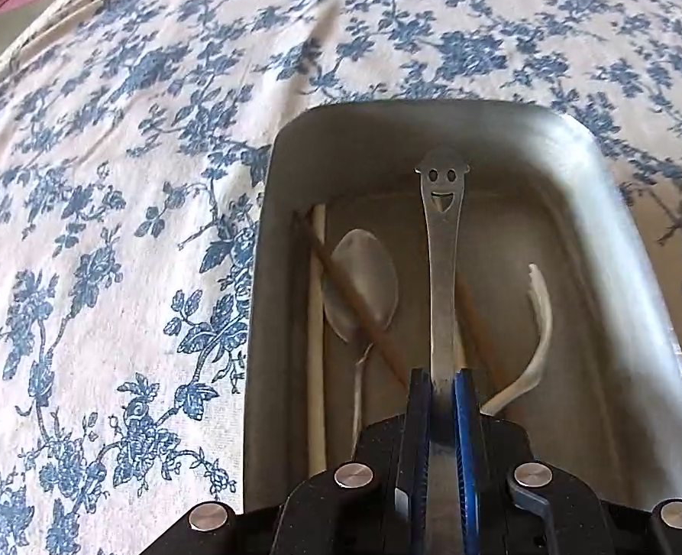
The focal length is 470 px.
What is the depth value of the spot at (166, 409)?

17.2 cm

what depth is the spot at (631, 284) at

13.3 cm

The spot at (562, 300) vs the spot at (613, 117), which is nearer the lens?

The spot at (562, 300)

What's the camera depth reading for the spot at (203, 88)?

28.4 cm

